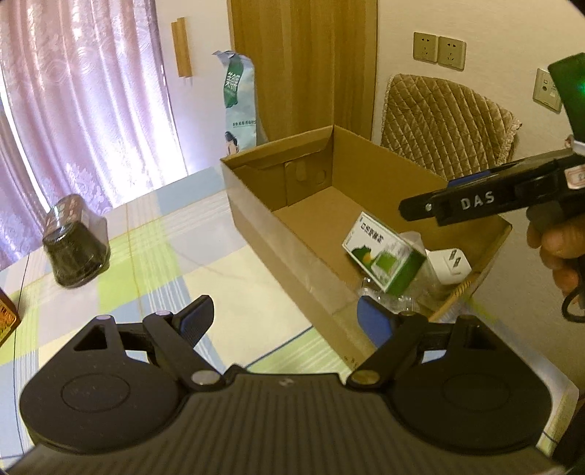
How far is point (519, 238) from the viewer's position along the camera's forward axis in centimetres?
57.8

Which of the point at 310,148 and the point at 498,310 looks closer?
the point at 310,148

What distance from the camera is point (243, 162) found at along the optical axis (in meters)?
0.388

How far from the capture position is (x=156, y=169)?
52.05 inches

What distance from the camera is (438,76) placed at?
0.595 meters

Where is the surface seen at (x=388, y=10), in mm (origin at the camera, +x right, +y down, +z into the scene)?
(315, -691, 588)

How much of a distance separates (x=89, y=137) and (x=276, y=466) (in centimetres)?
145.7

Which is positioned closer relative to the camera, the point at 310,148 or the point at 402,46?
the point at 310,148

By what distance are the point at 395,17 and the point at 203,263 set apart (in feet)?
2.822

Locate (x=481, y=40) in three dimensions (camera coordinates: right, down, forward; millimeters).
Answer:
(499, -493, 423)

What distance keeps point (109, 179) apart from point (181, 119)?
0.518 metres

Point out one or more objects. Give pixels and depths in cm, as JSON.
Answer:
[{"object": "dark wrapped jar", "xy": [77, 245], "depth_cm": 35.2}, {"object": "white plug", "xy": [448, 265], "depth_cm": 28.7}]

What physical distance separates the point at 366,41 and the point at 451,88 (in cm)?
30.8

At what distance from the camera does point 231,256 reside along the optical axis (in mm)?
406

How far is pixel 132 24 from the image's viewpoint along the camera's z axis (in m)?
0.802

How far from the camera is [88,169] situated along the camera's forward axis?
108.3 centimetres

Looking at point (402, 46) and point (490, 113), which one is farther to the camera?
point (402, 46)

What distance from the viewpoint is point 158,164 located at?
131.0 cm
